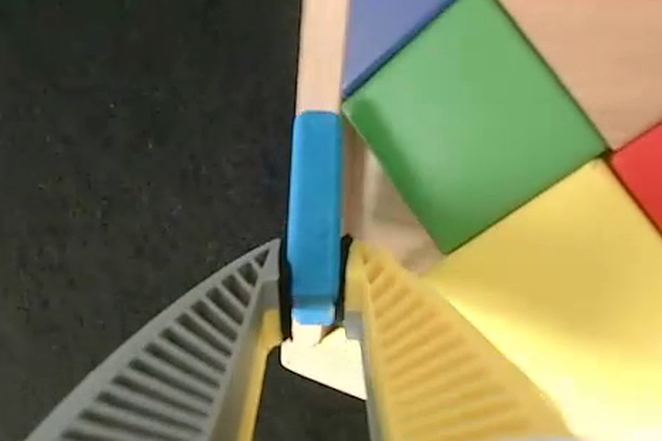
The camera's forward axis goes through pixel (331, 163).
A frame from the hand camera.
xyz of the green square relative to the camera, in mm, axes x right, y up, z backward.
[28, 8, -129]
